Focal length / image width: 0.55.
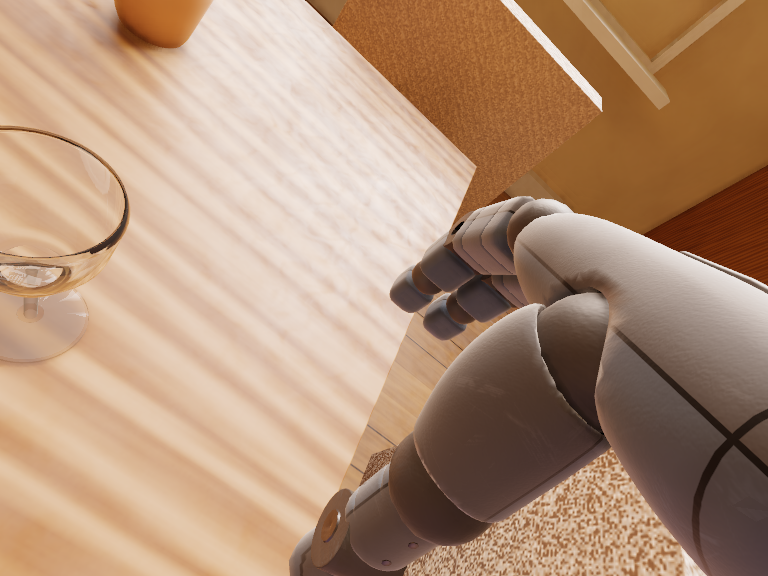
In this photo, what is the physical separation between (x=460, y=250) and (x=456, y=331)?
46 mm

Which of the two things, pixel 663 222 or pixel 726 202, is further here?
pixel 663 222

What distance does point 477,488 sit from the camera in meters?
0.075

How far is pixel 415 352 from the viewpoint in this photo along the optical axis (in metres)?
1.582

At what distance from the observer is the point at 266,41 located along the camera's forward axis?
0.664 m

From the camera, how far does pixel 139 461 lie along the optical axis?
323 mm

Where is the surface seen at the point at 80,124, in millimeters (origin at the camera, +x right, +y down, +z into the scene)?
(-294, -159, 422)

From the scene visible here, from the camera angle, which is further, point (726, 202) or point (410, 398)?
point (726, 202)

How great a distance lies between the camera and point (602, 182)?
2600 mm

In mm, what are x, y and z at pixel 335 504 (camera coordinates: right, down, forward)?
(-12, 52, 105)

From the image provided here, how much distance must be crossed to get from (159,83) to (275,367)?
0.359m

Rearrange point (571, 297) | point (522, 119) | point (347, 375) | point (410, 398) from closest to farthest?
point (571, 297)
point (347, 375)
point (522, 119)
point (410, 398)

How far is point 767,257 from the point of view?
189.5cm

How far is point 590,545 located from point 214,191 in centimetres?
50.3

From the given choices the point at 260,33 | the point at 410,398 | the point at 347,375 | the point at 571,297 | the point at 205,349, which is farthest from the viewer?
the point at 410,398

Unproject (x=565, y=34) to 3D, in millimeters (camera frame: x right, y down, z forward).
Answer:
(919, -1283, 2201)

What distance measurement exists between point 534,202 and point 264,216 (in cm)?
43.1

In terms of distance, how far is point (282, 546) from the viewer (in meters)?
0.352

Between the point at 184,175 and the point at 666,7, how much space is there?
8.076ft

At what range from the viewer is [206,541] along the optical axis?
0.324 metres

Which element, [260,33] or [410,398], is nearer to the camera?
[260,33]

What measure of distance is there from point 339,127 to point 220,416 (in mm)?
471

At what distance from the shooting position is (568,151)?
2.553 metres
